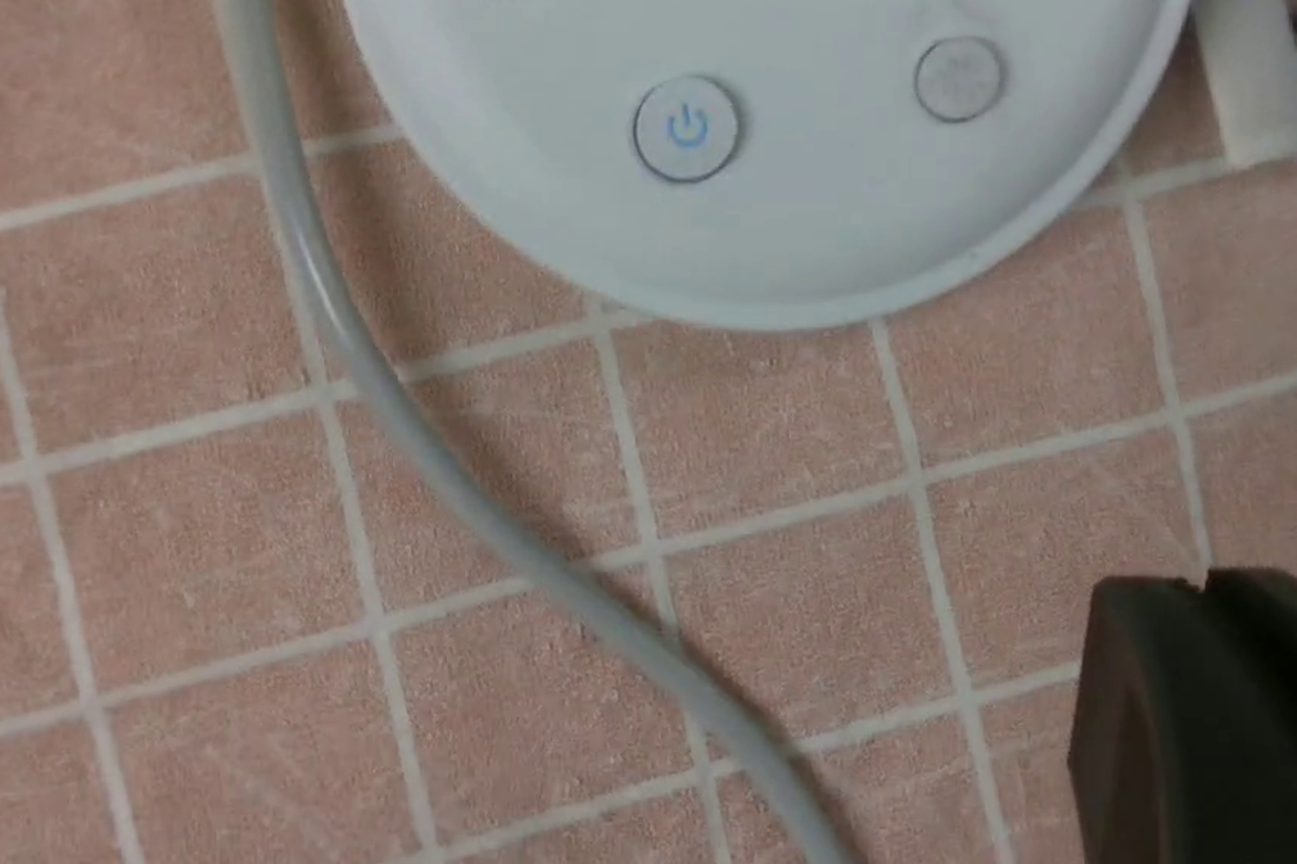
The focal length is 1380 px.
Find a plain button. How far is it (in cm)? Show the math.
Pixel: (959, 80)
Edge pixels: (915, 80), (1004, 80)
Span in pixels = 1004 - 915 = 89 px
Real span ~ 1.5 cm
Depth = focal length * real span / span in pixels = 1380 * 1.5 / 89 = 23.3 cm
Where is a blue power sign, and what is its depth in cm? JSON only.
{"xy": [685, 130], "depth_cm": 21.9}
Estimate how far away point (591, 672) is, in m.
0.247
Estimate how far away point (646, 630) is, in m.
0.245
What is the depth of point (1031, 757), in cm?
25.4
